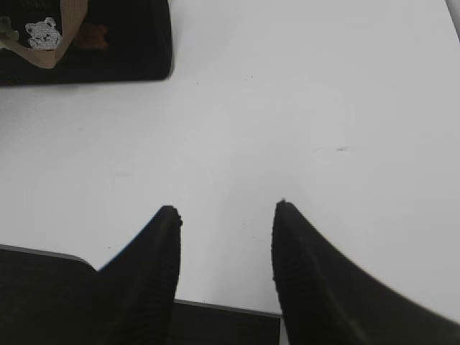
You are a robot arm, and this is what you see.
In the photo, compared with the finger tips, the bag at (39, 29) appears higher.
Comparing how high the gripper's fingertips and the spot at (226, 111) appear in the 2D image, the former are lower.
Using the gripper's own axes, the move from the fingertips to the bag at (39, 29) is 19.5 cm to the left, 4.3 cm up and 30.8 cm forward.
